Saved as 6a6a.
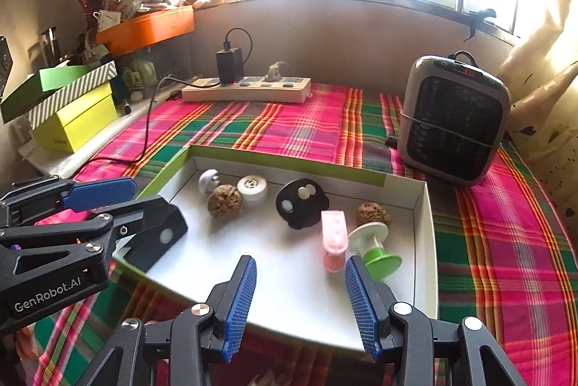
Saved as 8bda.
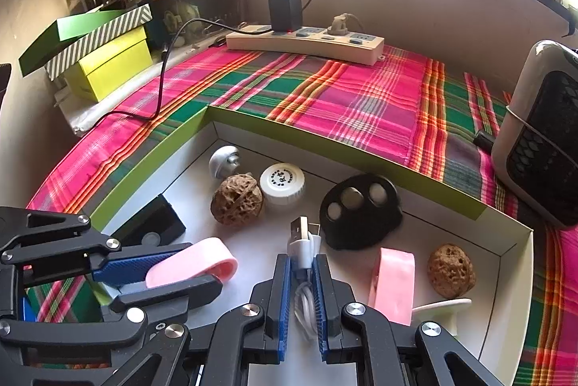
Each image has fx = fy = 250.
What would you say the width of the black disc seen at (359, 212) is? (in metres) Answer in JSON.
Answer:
{"answer_m": 0.046}
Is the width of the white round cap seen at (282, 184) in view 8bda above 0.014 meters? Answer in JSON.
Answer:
{"answer": true}
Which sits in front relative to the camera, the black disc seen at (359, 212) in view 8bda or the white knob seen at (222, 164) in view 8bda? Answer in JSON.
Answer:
{"answer": "black disc"}
